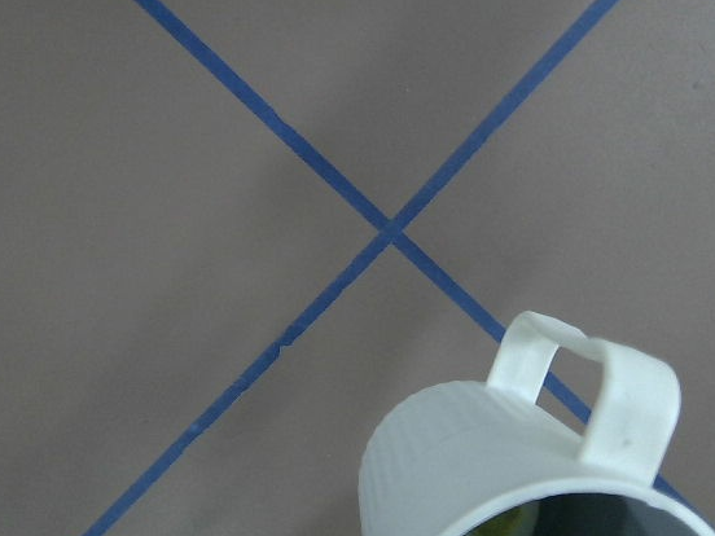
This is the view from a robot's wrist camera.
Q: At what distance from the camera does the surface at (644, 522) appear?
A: 6.7 in
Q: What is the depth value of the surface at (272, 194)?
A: 14.5 in
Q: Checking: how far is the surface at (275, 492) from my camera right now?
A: 15.9 in
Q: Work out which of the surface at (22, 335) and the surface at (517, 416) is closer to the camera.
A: The surface at (517, 416)
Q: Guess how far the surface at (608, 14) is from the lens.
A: 14.0 in
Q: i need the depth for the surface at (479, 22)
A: 14.0 in
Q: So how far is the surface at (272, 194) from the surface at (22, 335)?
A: 7.4 in
